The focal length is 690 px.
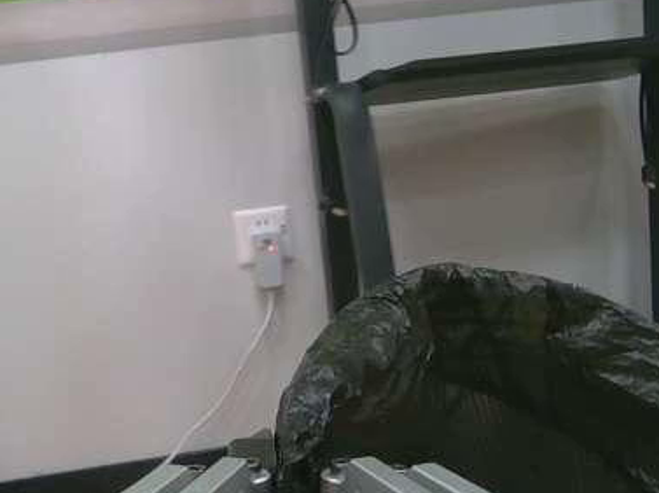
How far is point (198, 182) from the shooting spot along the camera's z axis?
1.04m

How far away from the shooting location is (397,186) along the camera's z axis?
1.11m

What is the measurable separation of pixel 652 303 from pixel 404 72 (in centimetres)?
61.6

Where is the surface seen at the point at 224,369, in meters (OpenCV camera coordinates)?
(-0.167, 0.196, 1.074)

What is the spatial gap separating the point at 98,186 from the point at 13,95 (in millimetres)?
177

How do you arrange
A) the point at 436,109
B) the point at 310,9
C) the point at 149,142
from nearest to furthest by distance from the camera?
1. the point at 310,9
2. the point at 149,142
3. the point at 436,109

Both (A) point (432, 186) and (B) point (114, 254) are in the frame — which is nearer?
(B) point (114, 254)

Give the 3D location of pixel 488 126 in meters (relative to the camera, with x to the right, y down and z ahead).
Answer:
(0.247, -0.187, 1.136)

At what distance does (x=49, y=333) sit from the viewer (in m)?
1.01

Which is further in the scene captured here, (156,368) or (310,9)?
(156,368)

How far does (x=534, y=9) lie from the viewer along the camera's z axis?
3.727 feet

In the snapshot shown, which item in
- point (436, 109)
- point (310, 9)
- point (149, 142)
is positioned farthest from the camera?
point (436, 109)

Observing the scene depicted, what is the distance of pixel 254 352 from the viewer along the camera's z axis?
3.550 ft

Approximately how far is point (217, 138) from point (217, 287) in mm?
227

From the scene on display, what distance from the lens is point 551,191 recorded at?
46.11 inches

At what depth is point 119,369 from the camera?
103.8 centimetres

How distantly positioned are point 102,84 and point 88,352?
404mm

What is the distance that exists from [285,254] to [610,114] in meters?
0.58

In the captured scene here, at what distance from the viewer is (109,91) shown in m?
1.00

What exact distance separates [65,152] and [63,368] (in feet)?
1.08

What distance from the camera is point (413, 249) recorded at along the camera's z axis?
1128 millimetres

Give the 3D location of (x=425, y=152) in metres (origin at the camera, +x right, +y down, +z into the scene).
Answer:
(0.148, -0.145, 1.116)
